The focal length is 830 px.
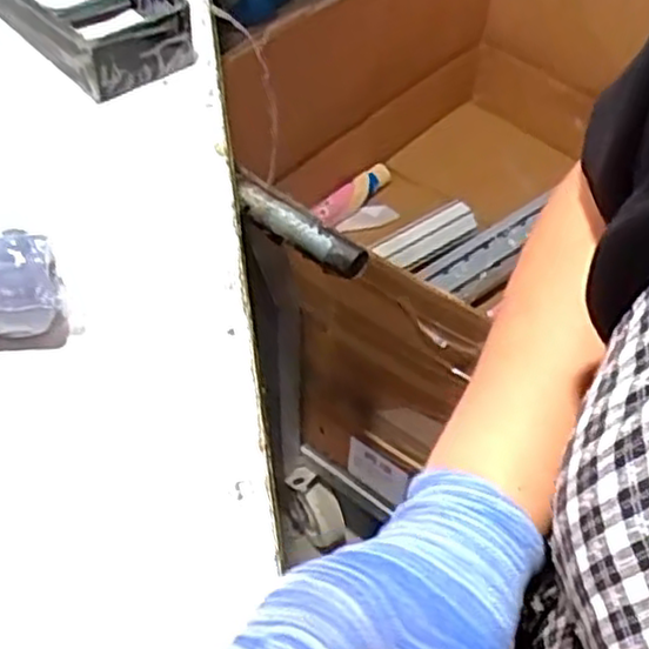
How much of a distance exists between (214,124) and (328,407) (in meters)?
0.513

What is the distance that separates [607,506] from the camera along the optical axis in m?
0.232

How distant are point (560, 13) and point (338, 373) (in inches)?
37.30

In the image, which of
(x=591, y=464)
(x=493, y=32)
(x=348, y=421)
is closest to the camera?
(x=591, y=464)

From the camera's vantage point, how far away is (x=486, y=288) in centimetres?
134.6

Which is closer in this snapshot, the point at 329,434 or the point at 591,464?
the point at 591,464

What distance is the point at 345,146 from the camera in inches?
58.62

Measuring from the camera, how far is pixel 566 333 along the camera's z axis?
340 mm

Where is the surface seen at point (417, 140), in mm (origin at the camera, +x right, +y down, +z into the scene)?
(179, -346, 1604)

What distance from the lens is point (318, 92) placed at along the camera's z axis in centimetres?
134.3

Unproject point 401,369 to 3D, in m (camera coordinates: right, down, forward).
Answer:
(0.090, 0.054, 0.959)

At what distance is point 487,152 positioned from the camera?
1.614 m

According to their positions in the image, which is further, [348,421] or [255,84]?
[255,84]

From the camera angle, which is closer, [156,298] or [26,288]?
[26,288]

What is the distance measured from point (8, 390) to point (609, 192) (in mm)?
395

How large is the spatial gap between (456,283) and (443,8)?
482mm

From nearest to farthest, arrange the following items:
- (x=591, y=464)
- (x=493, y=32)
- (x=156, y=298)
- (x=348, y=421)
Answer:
(x=591, y=464) < (x=156, y=298) < (x=348, y=421) < (x=493, y=32)

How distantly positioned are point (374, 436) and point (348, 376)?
89mm

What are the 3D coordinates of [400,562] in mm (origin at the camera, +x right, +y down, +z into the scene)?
(25, 80, 270)

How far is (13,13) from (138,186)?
19.3cm

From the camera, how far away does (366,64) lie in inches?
54.83

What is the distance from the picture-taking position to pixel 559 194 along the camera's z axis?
39.2 centimetres

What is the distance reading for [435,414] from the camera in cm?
96.2
